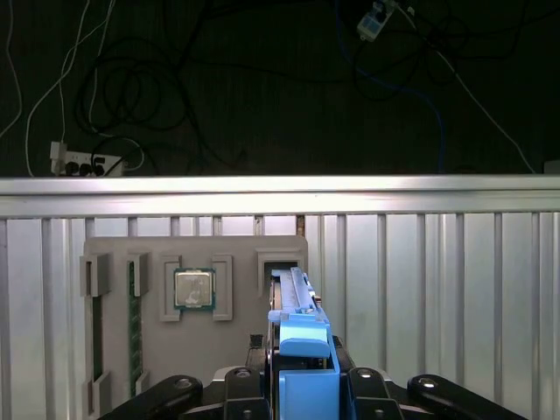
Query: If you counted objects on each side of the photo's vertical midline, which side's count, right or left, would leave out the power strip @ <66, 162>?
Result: Right
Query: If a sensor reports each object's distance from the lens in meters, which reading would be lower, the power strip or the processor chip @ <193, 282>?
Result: The processor chip
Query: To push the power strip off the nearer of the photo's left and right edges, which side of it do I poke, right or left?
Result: Right
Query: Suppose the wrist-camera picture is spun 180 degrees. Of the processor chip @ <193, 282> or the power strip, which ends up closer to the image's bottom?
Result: The power strip
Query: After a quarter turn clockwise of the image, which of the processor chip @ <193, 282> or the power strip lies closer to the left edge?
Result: The processor chip
